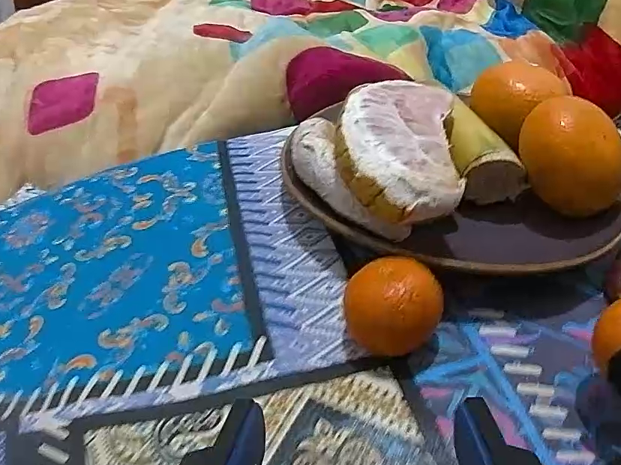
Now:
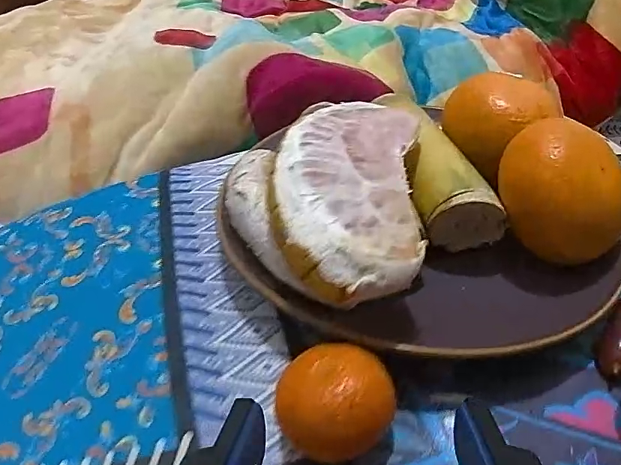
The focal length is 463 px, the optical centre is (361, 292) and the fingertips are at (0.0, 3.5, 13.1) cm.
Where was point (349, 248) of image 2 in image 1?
[408, 178]
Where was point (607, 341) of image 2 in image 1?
[613, 275]
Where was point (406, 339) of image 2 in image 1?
[451, 257]
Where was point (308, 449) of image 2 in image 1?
[369, 345]
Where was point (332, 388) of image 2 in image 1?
[394, 283]
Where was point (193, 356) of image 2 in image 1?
[263, 280]
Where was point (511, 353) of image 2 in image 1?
[537, 272]
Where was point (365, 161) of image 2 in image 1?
[413, 121]
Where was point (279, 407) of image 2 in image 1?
[346, 309]
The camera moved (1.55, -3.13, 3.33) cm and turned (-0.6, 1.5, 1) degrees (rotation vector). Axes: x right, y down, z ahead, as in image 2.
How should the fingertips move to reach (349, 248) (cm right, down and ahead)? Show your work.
Same point in image 1: (408, 178)
Lens distortion: small
Corrected for the turn = (408, 178) rotated by (0.6, -1.5, -1) degrees = (394, 172)
Parallax in y = 172 - 248 = -76 px
Pixels from centre = 172 - 292 = -120 px
Depth = (focal length * move down - pixels from centre * move ahead) / parallax = (463 * (-3.13) - (-120) * 3.33) / (-76) = (-1449.19 - (-399.6)) / (-76) = -1049.59 / (-76) = 13.8 cm
Right of the camera = (x - centre x) * depth / focal length = (349 - 361) * 13.8 / 463 = -0.4 cm
Down from the camera = (y - centre y) * depth / focal length = (248 - 292) * 13.8 / 463 = -1.3 cm
Offset = (right, down, depth) - fingertips = (-0.4, -1.3, 13.8) - (0.0, 3.5, 13.1) = (-0.4, -4.8, 0.7) cm
Would the fingertips close on that exact spot? no
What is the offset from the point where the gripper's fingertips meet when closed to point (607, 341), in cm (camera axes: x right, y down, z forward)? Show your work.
Same point in image 1: (613, 275)
Lens distortion: too large to triangulate
Estimated depth ~ 16.3 cm
Right of the camera ~ 9.7 cm
Down from the camera ~ 1.9 cm
Offset = (right, down, depth) - fingertips = (9.7, 1.9, 16.3) - (0.0, 3.5, 13.1) = (9.7, -1.6, 3.2) cm
Would the fingertips close on that exact spot? no
